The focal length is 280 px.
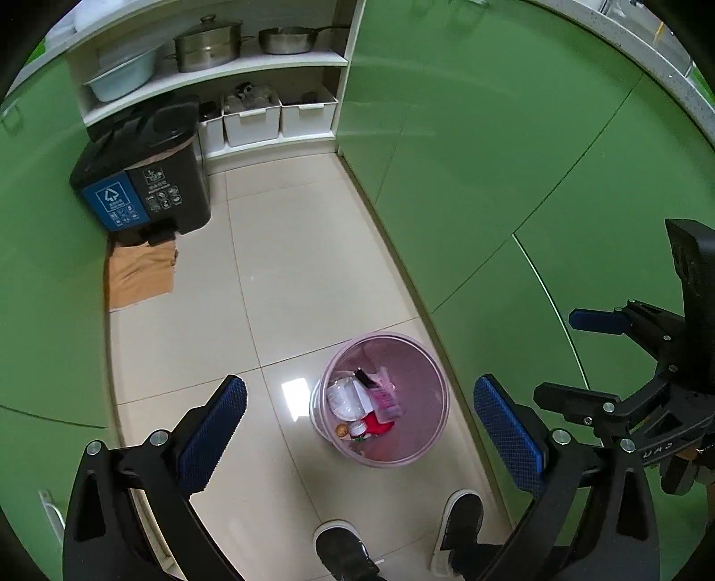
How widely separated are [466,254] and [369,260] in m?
0.363

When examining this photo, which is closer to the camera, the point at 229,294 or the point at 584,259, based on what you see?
the point at 584,259

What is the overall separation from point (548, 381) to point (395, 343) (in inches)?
11.30

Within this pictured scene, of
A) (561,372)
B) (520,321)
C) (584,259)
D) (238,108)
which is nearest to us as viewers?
(584,259)

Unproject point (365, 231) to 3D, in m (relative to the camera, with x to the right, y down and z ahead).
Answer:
(0.014, -0.232, 0.877)

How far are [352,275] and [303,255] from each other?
0.515 ft

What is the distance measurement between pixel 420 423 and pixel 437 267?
0.357 meters

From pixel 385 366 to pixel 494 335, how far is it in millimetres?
228

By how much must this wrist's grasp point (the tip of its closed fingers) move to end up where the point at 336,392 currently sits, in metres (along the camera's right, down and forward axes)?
(-0.050, 0.149, 0.408)

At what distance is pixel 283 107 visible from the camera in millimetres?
756

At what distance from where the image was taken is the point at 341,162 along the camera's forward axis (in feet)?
3.303

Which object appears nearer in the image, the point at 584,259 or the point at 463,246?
the point at 584,259

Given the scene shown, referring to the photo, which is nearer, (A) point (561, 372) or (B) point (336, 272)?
(A) point (561, 372)

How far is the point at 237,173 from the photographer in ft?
2.944

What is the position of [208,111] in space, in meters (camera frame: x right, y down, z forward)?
(-0.555, -0.694, 0.701)

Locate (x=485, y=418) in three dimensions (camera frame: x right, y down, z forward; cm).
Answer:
(4.9, 4.6, 9.4)

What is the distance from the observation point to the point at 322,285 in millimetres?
767

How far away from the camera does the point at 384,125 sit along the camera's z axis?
632 millimetres

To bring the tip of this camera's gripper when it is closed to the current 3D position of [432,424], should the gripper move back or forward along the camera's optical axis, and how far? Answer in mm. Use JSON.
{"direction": "forward", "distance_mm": 282}

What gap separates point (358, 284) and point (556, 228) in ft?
1.839

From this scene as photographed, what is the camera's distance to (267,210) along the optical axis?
0.844 metres

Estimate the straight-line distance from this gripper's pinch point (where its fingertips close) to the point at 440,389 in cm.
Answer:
34.5

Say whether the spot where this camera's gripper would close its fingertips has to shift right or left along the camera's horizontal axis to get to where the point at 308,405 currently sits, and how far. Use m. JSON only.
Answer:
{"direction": "left", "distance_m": 0.128}

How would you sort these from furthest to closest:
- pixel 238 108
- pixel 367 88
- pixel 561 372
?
pixel 238 108
pixel 367 88
pixel 561 372

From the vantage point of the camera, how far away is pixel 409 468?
60.0 centimetres

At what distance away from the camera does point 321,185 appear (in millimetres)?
932

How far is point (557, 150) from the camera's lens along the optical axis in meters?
0.260
